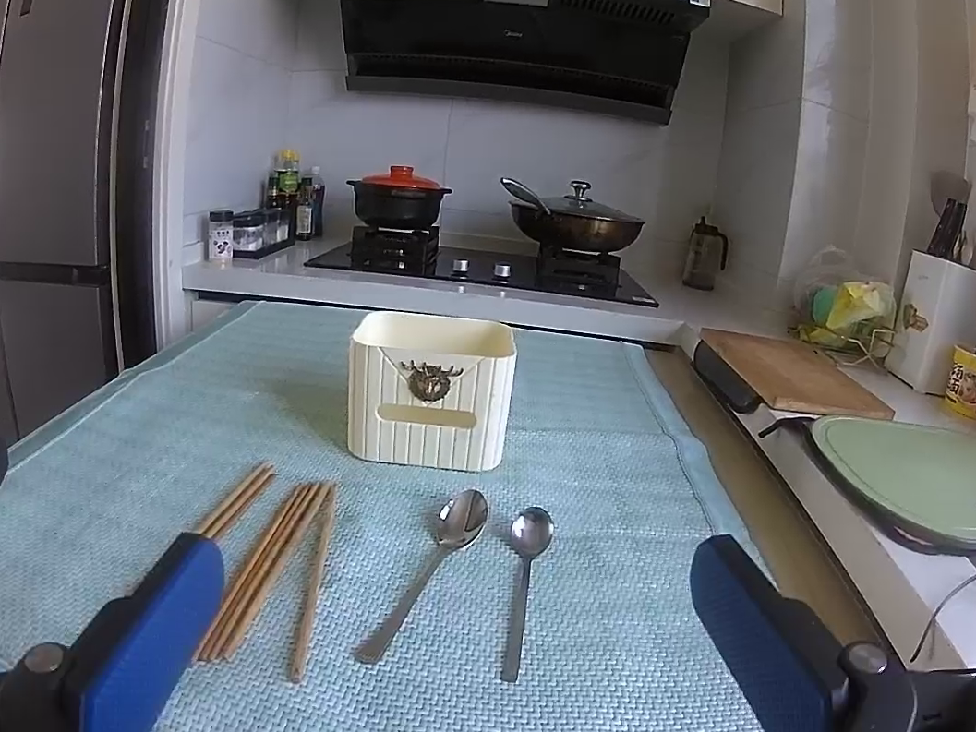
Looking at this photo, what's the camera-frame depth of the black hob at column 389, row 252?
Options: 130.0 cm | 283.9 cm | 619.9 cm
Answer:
130.0 cm
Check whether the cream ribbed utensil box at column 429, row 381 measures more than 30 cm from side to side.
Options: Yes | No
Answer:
No
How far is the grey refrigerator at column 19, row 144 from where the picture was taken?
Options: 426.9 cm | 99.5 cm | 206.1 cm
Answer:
99.5 cm
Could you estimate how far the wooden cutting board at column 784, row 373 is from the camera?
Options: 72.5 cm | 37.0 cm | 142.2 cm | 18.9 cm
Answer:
72.5 cm
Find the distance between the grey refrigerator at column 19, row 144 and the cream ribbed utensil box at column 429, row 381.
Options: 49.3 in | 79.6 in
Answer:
49.3 in
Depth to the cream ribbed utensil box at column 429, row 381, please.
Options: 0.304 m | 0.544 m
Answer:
0.544 m
